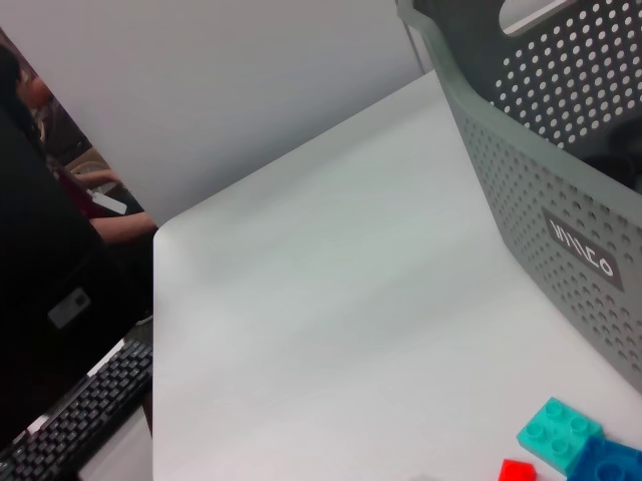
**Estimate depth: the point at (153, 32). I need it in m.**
About 0.686m

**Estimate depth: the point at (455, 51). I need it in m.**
About 0.401m

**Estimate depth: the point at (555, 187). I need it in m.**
About 0.273m

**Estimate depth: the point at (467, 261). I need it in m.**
About 0.461m

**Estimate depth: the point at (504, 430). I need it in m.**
About 0.344m

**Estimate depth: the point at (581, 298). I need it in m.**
About 0.321m

